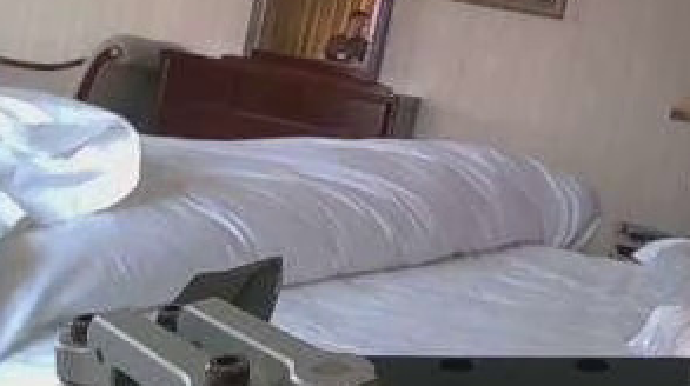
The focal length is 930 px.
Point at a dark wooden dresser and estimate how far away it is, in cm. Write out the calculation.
Location: (220, 100)
Edge pixels: (159, 93), (418, 107)
Size in the image = √((418 − 159)² + (107 − 93)²) = 259 px
Physical size ≈ 121.7 cm
Depth = focal length × physical size ÷ size in the image = 930 × 121.7 ÷ 259 = 437.0 cm
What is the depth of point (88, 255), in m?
1.143
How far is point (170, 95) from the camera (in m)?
4.294
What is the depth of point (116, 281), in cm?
116.3
